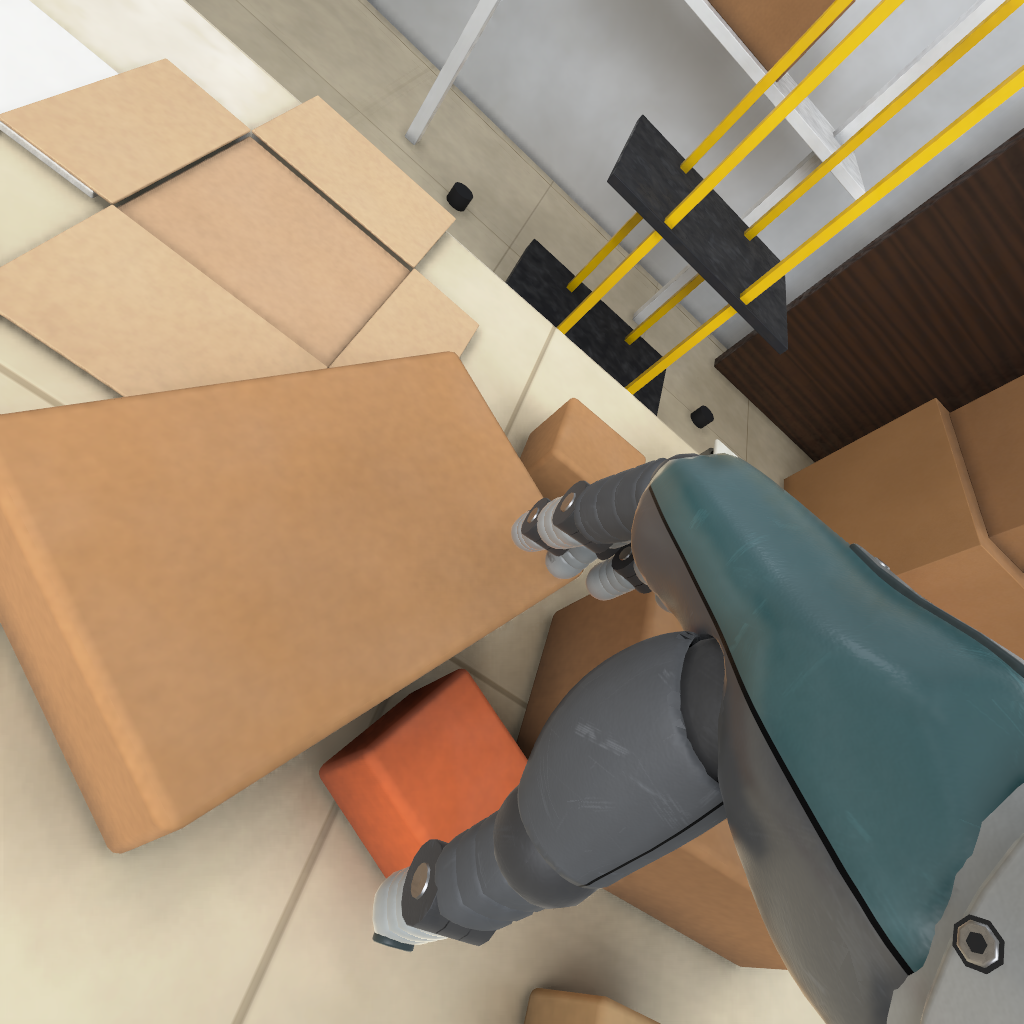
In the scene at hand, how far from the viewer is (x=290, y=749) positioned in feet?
0.594

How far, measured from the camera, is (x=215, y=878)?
9.09 inches

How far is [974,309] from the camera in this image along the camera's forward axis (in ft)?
7.410

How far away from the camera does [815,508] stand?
92.10 inches

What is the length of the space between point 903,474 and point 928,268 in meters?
0.748

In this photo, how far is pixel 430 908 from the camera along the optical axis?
0.128 metres

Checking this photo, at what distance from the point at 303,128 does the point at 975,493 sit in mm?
2145

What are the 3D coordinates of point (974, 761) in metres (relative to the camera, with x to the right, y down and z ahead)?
(0.046, 0.025, 0.064)

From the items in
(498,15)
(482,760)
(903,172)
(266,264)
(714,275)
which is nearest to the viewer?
(482,760)

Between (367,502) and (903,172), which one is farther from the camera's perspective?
(903,172)

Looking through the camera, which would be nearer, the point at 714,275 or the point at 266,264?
the point at 266,264

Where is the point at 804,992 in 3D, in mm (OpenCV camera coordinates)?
(34, 55, 73)

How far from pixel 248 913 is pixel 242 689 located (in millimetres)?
111

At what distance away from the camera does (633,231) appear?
2.616 m

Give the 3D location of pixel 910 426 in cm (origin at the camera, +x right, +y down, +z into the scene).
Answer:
(138.2, -29.6, 220.3)

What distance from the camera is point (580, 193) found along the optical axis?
2569 mm

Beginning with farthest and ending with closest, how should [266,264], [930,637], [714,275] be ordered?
[714,275]
[266,264]
[930,637]

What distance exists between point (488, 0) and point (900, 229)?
1505 millimetres

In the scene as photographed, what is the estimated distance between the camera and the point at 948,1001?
53 millimetres

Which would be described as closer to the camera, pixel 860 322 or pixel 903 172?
pixel 903 172

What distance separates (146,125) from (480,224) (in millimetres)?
1873

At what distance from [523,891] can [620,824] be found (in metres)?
0.028

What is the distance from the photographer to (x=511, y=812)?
0.386 feet
